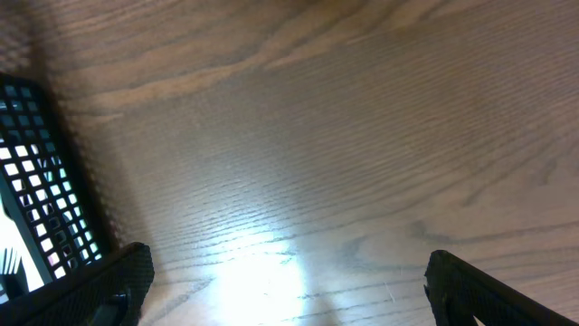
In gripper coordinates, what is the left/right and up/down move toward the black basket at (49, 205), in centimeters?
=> 19.1 centimeters left; 5.7 centimeters down.
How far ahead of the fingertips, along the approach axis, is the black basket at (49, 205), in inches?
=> 4.9 inches.
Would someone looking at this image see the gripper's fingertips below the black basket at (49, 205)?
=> Yes.
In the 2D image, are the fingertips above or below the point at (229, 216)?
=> Below.
